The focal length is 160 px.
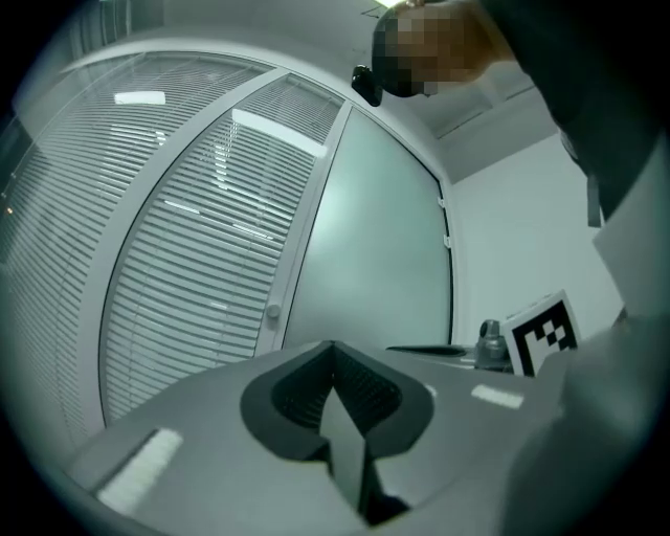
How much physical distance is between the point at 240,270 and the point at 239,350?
166mm

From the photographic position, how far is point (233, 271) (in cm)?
29.9

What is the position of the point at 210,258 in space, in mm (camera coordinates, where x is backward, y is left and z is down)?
(-279, 255, -15)

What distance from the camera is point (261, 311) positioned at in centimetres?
31.1

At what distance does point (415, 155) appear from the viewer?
80.2 centimetres

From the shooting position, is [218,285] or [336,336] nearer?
[218,285]

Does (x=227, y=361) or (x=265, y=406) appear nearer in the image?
(x=265, y=406)

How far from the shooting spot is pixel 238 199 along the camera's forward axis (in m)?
0.325

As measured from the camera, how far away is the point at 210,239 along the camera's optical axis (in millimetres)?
285

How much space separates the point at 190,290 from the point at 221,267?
81mm

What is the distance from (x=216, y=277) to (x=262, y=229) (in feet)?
0.479

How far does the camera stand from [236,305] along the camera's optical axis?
289mm

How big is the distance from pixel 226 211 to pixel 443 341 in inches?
36.25

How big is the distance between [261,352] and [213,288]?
0.543 ft

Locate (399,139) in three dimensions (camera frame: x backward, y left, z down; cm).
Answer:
(-75.8, -39.0, -75.3)

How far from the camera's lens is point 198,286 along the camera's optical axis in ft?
0.849

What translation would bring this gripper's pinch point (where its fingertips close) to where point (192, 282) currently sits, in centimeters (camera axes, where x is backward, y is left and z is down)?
(-14.4, 29.2, -2.0)

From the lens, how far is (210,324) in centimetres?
25.8

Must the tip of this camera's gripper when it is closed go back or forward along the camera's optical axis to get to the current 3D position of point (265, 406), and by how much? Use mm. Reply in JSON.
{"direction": "back", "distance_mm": 67}

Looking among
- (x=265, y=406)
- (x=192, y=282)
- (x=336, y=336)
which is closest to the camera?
(x=265, y=406)

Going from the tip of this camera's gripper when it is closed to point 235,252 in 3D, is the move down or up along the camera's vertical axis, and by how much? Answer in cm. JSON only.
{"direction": "up", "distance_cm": 8.1}

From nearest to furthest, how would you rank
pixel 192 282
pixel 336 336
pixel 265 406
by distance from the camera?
pixel 265 406
pixel 192 282
pixel 336 336

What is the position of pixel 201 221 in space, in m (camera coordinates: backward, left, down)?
(-0.278, 0.288, -0.096)

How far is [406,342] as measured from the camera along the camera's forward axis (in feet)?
1.605

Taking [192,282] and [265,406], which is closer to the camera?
[265,406]

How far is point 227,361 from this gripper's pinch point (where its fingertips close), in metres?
0.302

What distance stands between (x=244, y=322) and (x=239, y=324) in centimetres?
1.1
